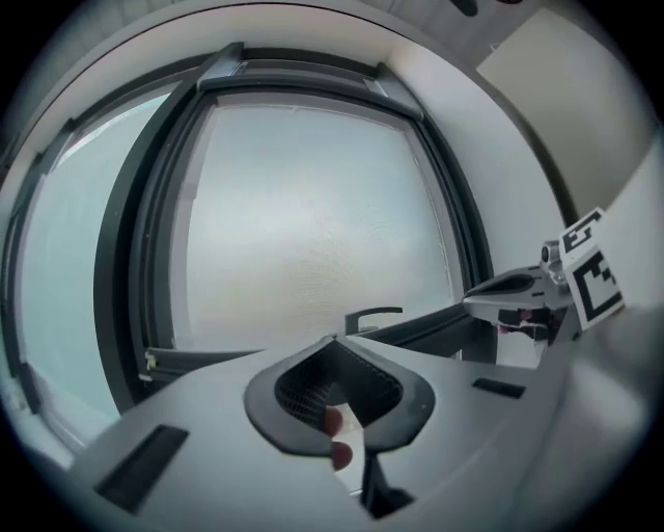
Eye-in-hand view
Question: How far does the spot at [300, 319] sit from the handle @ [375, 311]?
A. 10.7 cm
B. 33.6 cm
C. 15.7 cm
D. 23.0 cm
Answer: C

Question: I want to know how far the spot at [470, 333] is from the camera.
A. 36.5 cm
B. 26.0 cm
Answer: A

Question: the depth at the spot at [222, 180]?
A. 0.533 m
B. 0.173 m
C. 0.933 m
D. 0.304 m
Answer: D

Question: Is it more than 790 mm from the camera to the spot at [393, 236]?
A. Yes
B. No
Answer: B

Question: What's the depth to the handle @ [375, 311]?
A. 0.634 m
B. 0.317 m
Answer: B

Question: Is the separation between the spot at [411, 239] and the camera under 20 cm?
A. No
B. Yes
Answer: A

